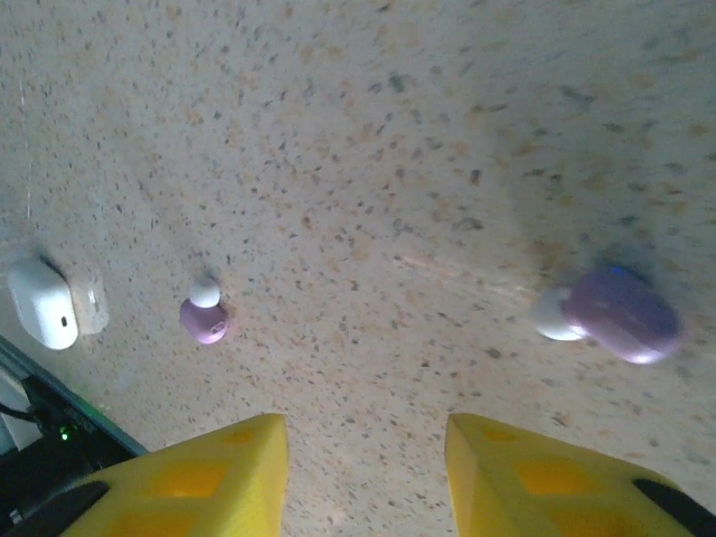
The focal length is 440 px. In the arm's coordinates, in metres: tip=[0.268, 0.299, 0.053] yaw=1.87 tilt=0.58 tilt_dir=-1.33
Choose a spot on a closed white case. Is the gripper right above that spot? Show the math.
Closed white case: at (43, 302)
Going straight down, the gripper lands at: (448, 340)
Error right in the picture ≈ -0.251 m
Error up in the picture ≈ -0.051 m (measured parallel to the ground, though from here the point appears above the landing spot)
Picture right, in the arm's axes = (cos(yaw), sin(yaw)) = (cos(1.87), sin(1.87)) = (-0.295, 0.956)
Picture up, in the arm's axes = (-sin(yaw), cos(yaw)) = (-0.956, -0.295)
Move = error right × picture right + error up × picture up = -0.251 × (-0.295, 0.956) + (-0.051) × (-0.956, -0.295) = (0.123, -0.225) m
Target = tip + move = (0.268, 0.299) + (0.123, -0.225) = (0.391, 0.074) m
Distance to move = √(0.123² + (-0.225)²) = 0.256 m
Lined up (within 0.02 m)? 0.256 ≥ 0.02, so no
